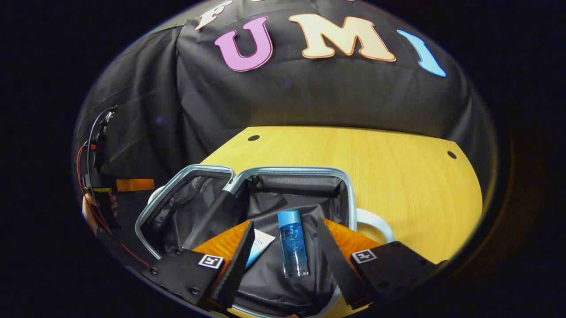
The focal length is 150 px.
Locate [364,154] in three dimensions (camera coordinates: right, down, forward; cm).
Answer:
(25.7, -3.0, 39.9)

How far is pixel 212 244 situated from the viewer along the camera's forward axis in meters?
0.084

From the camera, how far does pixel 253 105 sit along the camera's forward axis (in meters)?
0.603

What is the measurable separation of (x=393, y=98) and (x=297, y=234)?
608mm

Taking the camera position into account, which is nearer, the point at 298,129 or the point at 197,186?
the point at 197,186

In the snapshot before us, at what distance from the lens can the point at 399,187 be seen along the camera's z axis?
26.4 centimetres

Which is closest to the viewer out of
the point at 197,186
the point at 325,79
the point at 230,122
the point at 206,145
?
the point at 197,186

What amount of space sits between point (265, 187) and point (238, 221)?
4.17 inches

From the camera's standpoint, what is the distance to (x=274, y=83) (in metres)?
0.499

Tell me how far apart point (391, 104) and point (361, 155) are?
0.975 feet

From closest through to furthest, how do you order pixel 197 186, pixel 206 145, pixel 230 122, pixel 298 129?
pixel 197 186, pixel 298 129, pixel 230 122, pixel 206 145

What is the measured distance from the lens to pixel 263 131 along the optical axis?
644 mm

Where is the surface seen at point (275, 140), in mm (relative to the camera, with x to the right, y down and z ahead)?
(-30, -100, 553)

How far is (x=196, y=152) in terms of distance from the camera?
782 millimetres

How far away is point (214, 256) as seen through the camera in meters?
0.062

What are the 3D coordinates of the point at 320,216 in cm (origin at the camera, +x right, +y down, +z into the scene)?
(7.0, 11.3, 24.1)

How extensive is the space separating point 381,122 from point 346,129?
6.55 inches

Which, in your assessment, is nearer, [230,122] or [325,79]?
[325,79]

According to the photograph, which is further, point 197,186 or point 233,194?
point 197,186

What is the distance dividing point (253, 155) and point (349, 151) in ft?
1.076

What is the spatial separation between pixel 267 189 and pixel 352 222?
200 mm

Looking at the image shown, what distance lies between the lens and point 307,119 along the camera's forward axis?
1.909 feet

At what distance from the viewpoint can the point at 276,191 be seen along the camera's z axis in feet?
1.014
